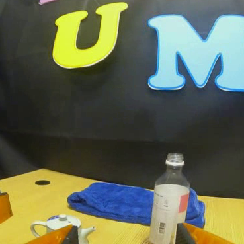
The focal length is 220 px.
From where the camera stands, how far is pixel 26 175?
689 mm

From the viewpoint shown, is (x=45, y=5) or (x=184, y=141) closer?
(x=184, y=141)

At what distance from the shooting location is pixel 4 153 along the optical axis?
83.0 centimetres

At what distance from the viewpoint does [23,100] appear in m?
0.820

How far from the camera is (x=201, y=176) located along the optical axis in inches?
22.33

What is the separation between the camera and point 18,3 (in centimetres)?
85.9

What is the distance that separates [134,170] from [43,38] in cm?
72.1

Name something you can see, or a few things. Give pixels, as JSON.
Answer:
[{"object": "water bottle", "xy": [168, 205]}]

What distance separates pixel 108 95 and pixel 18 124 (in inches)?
17.13

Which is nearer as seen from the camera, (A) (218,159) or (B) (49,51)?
(A) (218,159)

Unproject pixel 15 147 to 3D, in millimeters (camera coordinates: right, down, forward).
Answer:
(-463, 116, 827)

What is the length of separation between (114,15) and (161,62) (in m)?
0.284

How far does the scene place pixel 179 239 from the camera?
12.0 centimetres

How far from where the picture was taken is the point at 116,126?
2.179 feet

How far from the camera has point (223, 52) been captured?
0.562m

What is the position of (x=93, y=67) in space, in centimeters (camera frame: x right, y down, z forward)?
(-9.7, -21.5, 69.9)

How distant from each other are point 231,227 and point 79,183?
0.474m
